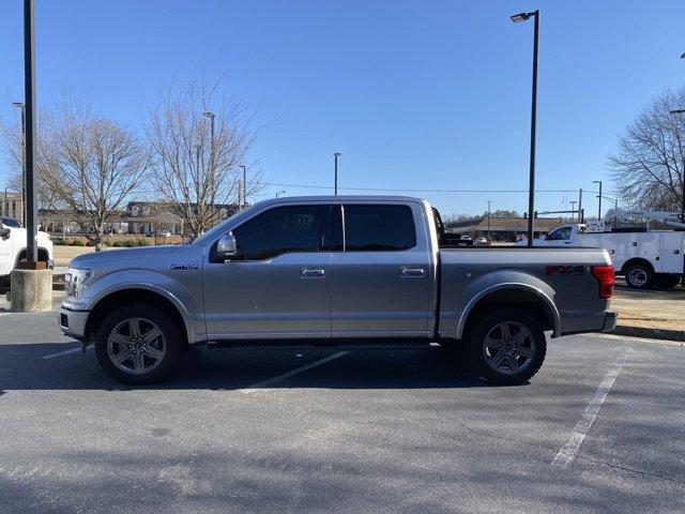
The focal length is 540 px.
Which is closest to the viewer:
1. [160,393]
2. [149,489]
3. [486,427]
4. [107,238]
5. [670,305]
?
[149,489]

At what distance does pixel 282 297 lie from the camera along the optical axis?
5.51 m

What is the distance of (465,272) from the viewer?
18.4 ft

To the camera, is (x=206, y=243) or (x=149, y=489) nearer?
(x=149, y=489)

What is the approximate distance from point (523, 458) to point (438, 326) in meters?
1.89

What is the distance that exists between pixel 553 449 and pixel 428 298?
6.36 feet

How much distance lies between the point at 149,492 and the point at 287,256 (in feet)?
8.80

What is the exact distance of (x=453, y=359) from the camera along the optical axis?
7.00m

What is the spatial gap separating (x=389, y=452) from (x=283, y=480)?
88cm

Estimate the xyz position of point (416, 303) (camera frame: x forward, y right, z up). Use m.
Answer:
(5.62, 0.77, -0.48)

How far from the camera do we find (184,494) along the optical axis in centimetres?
339

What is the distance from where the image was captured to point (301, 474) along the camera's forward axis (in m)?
3.68

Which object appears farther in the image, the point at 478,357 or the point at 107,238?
the point at 107,238

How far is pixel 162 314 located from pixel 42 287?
642cm

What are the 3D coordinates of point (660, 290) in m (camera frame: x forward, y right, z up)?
(17.12, 10.04, -1.06)

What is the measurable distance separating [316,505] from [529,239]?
10.6m

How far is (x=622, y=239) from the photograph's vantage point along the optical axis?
1780 cm

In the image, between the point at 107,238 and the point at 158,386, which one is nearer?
the point at 158,386

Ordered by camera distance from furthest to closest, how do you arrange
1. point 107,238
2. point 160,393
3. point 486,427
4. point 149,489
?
point 107,238
point 160,393
point 486,427
point 149,489

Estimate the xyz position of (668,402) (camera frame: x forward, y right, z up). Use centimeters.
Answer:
(535, 321, -143)

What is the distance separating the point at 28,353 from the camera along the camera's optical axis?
23.1 ft

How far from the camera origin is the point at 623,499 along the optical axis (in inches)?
133

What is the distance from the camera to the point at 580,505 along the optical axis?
329 centimetres
